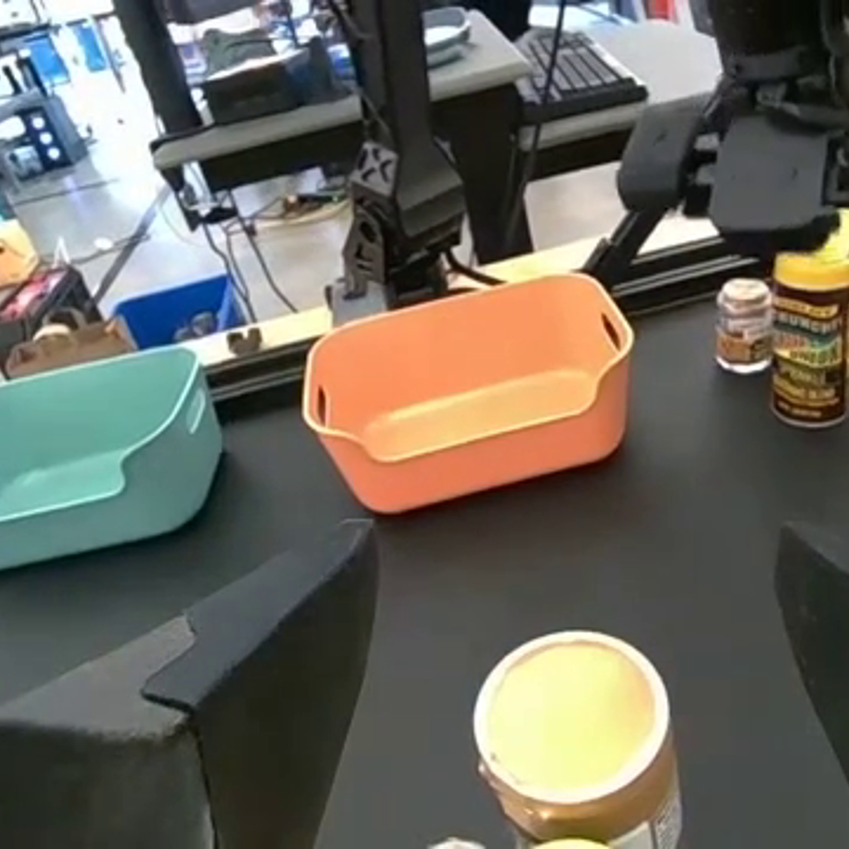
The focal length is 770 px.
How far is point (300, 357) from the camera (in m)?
0.681
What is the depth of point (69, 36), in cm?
430.6
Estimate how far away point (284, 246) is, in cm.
330.5
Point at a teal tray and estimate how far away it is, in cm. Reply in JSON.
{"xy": [57, 468], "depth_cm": 60.8}
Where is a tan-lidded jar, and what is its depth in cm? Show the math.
Pixel: (569, 708)
Endpoints: (477, 740), (670, 740)
Apparent size = 670 − 477 = 193 px
Real size ≈ 5.7 cm
Distance = focal length × real size ÷ apparent size = 770 × 5.7 ÷ 193 = 22.7 cm
